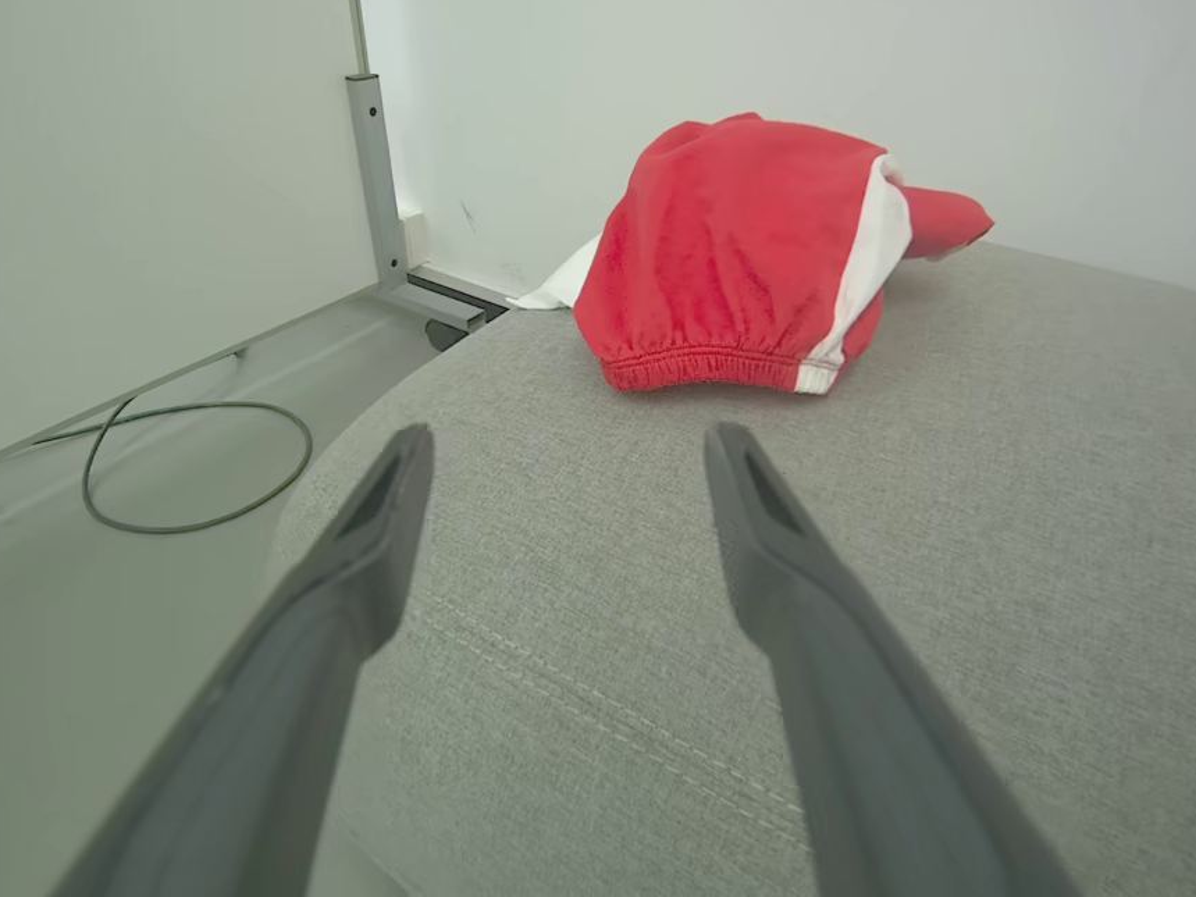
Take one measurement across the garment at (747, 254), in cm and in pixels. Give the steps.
Actual size ≈ 14.9 cm
Edges: (637, 160), (862, 352)
Apparent size = √((862 - 637)² + (352 - 160)²) = 296 px
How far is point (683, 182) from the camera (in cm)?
32.8
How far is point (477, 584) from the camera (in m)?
0.258
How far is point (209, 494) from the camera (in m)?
0.764
